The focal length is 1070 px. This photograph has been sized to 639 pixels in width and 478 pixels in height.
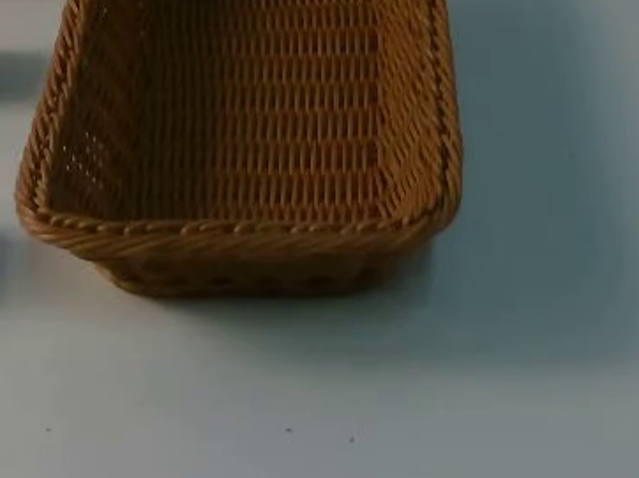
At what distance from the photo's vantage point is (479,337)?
499mm

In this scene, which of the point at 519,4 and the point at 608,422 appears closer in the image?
the point at 608,422

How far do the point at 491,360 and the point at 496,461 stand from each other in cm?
5.4

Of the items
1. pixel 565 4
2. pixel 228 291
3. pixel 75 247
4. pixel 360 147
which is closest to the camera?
pixel 75 247

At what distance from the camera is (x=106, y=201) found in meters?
0.542

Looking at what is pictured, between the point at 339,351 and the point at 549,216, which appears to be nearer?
the point at 339,351

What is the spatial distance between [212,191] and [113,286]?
7.6 centimetres

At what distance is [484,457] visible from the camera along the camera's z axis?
0.453 metres

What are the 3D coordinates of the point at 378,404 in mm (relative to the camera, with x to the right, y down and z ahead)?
(26, 74, 473)

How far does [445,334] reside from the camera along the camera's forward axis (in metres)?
0.500

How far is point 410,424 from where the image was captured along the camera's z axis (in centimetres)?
46.5

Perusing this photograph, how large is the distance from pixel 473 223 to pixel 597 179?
0.242 feet

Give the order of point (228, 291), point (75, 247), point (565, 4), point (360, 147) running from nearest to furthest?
point (75, 247) < point (228, 291) < point (360, 147) < point (565, 4)

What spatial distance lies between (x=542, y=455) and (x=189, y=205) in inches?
8.68

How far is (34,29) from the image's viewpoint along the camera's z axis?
0.680 m

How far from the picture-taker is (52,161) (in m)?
0.494

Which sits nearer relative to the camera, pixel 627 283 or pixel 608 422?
pixel 608 422

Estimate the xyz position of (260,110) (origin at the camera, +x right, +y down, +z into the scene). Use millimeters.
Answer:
(-33, -72, 609)

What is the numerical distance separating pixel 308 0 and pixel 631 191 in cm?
23.8

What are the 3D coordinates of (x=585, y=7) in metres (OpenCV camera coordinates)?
(0.163, -0.142, 0.682)

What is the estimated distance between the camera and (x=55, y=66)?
541 mm

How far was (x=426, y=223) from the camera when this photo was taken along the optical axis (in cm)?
45.9

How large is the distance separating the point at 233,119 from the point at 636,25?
254mm
